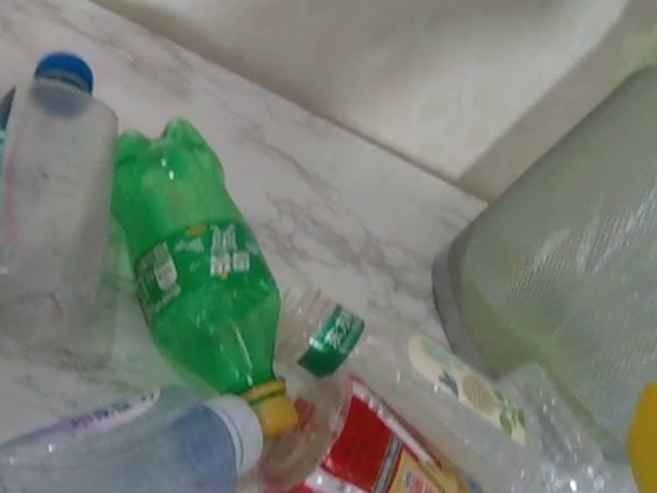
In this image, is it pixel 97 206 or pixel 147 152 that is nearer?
pixel 97 206

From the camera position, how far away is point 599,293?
412 millimetres

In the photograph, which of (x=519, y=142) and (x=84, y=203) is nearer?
(x=84, y=203)

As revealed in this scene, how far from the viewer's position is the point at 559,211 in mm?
442

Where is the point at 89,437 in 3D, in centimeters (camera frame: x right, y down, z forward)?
(-7.8, 6.2, 21.2)

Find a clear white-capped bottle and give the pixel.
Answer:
[97,478]

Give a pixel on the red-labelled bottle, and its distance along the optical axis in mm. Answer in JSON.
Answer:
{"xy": [390, 478], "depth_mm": 280}

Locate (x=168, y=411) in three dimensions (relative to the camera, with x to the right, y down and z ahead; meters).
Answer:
(-0.058, 0.060, 0.238)

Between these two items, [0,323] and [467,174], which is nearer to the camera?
[0,323]

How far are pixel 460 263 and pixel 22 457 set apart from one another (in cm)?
37.0

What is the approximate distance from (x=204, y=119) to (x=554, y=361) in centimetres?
28.5

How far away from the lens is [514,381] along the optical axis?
17.36 inches

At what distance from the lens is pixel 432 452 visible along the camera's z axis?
0.303m

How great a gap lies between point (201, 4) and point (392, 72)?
175mm

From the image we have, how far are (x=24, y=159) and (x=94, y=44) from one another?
0.194 meters

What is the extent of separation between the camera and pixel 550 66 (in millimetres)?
590

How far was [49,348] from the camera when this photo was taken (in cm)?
27.5

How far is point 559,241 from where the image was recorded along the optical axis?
43.5 cm

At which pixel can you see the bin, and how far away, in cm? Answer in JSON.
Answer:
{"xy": [651, 263], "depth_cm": 39.0}

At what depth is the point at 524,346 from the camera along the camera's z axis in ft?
1.466
